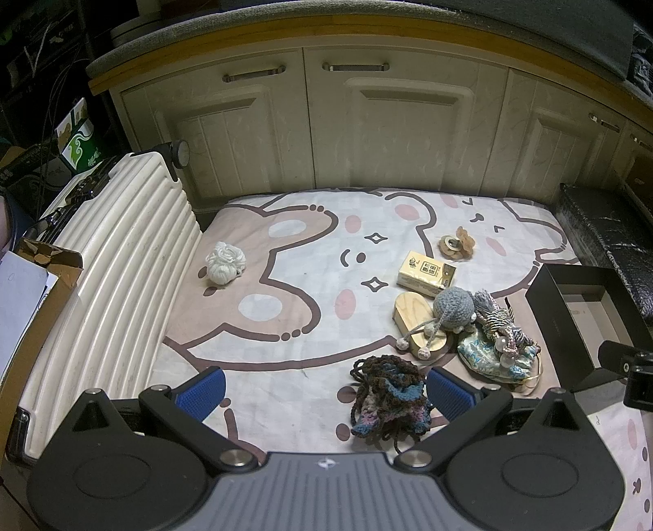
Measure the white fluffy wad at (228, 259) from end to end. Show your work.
True span ≈ 6.2 cm
Endpoints: (213, 281), (237, 247)
Span in pixels = √((237 − 213)² + (281 − 247)²) = 42 px
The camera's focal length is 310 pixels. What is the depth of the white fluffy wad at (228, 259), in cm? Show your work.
Distance = focal length × true span / span in pixels = 310 × 6.2 / 42 = 45.8 cm
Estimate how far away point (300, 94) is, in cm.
42.7
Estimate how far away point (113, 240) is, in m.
0.303
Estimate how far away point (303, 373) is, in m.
0.350
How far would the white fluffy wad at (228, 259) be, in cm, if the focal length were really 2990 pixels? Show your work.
Distance = focal length × true span / span in pixels = 2990 × 6.2 / 42 = 441.4 cm
